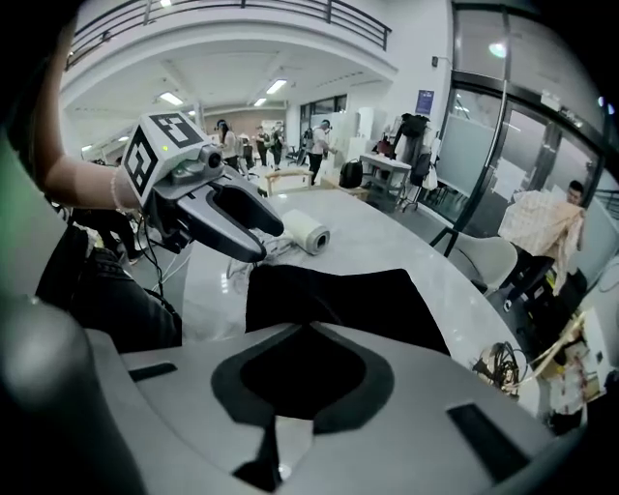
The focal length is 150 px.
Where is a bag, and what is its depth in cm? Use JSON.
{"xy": [351, 174], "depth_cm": 188.7}
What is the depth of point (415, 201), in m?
2.275
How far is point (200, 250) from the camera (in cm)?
34.0
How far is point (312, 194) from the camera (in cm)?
62.8
